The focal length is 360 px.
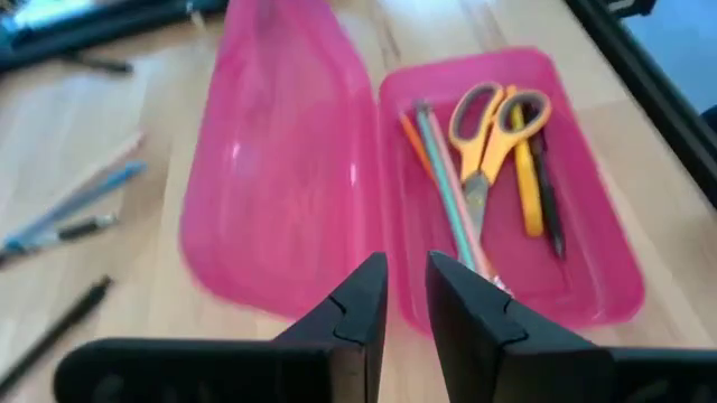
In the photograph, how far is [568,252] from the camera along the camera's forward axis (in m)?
0.249

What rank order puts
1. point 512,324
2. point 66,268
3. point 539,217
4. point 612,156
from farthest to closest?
1. point 66,268
2. point 612,156
3. point 539,217
4. point 512,324

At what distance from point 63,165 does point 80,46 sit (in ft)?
0.695

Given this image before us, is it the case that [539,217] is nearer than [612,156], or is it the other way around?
[539,217]

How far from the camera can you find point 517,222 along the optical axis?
0.885 ft

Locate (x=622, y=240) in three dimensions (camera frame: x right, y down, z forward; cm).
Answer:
(15.5, 2.1, 21.4)

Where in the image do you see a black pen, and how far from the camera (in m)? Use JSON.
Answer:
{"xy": [546, 207], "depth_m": 0.259}

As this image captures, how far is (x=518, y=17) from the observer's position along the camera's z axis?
371 mm

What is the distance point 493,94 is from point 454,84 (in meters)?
0.034

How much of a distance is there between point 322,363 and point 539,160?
285 millimetres

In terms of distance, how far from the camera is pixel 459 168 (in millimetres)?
296

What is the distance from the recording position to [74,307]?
0.301 meters

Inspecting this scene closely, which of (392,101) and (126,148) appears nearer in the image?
(392,101)

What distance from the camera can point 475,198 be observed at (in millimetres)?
269

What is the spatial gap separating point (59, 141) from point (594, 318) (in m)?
0.554

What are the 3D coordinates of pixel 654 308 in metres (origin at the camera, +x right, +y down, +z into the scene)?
(0.186, 0.065, 0.228)

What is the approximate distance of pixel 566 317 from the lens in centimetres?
23.0

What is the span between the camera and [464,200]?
271mm
